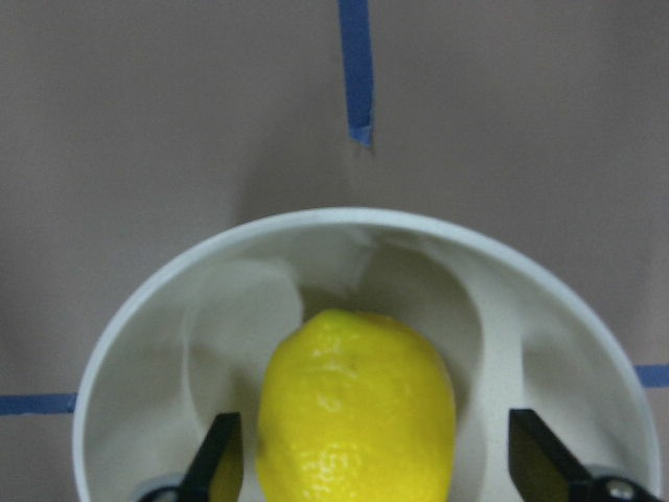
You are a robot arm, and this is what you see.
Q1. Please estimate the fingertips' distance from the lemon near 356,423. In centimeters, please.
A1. Close to 3.2 cm.

